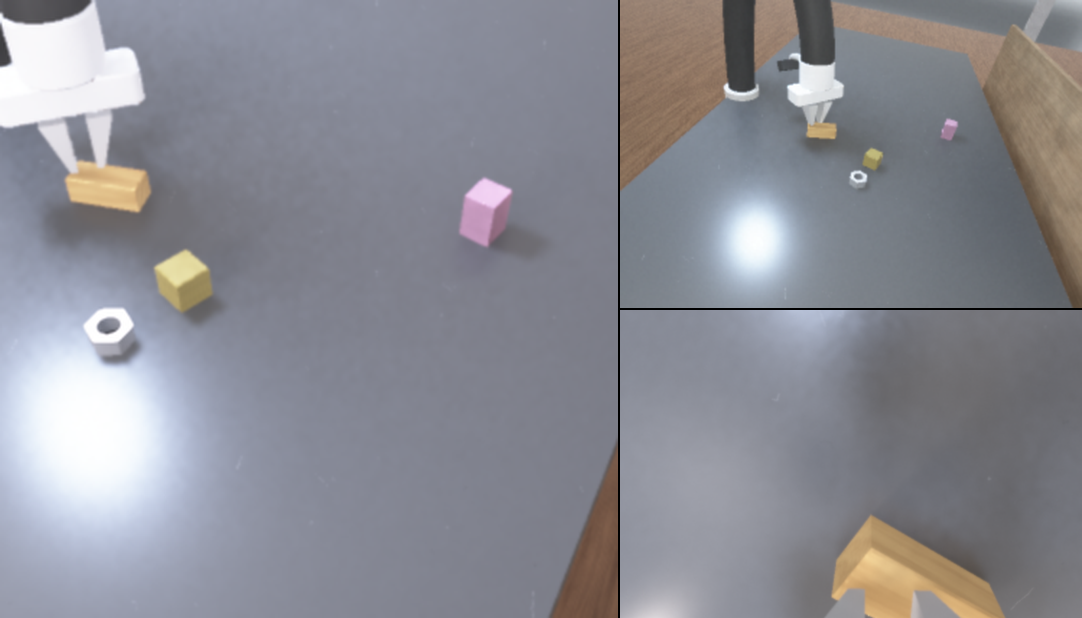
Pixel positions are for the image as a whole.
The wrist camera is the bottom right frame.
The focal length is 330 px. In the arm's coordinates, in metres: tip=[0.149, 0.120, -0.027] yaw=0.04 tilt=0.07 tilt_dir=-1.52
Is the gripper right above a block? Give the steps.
Block: at (905, 571)
Where the gripper would land: (887, 594)
Offset right in the picture ≈ 0.006 m
Offset up in the picture ≈ 0.012 m
Picture right, in the arm's axes = (cos(yaw), sin(yaw)) = (cos(0.04), sin(0.04)) = (0.999, 0.040)
Picture up, in the arm's axes = (-sin(yaw), cos(yaw)) = (-0.040, 0.999)
Move = offset right × picture right + offset up × picture up = 0.006 × (0.999, 0.040) + 0.012 × (-0.040, 0.999) = (0.006, 0.012) m
Goal = tip + move = (0.149, 0.120) + (0.006, 0.012) = (0.155, 0.132) m
Length of the move = √(0.006² + 0.012²) = 0.013 m
Lined up (within 0.02 m)? 0.013 < 0.02, so yes
